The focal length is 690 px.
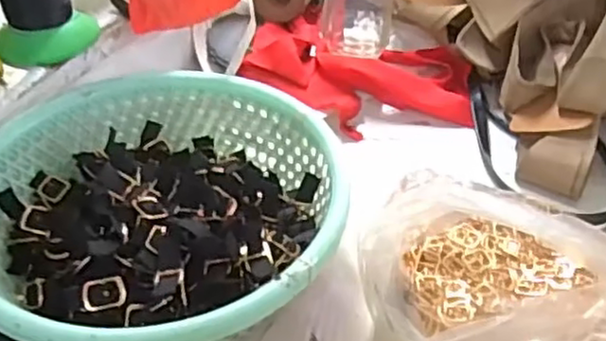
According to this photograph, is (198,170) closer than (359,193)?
Yes

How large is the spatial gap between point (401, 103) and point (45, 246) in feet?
1.234

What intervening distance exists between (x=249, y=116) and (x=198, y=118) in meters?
0.050

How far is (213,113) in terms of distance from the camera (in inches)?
24.51

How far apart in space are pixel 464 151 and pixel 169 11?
0.312 m

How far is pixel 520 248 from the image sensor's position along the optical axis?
0.560 m

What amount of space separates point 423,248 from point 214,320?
0.200m

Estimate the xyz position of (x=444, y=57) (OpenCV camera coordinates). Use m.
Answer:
(0.154, -0.123, 0.731)

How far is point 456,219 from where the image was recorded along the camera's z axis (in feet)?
1.898

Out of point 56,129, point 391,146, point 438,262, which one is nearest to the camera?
point 438,262

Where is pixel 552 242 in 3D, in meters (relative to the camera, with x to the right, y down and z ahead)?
(0.174, 0.050, 0.467)

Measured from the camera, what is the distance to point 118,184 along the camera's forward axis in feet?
1.735

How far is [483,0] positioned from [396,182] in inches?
8.77

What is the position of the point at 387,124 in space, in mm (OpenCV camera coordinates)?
(89, -48, 712)

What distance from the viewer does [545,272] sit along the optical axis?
54.2 centimetres

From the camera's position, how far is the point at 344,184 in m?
0.504

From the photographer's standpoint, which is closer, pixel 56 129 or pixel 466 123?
pixel 56 129

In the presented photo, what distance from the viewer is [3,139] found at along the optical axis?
55.6cm

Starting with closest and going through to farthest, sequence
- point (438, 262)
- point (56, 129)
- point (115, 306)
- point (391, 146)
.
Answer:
point (115, 306) < point (438, 262) < point (56, 129) < point (391, 146)

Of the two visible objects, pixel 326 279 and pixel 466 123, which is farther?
pixel 466 123

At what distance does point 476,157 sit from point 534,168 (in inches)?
2.49

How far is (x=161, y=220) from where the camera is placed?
496 millimetres

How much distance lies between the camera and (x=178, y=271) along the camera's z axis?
1.538 feet
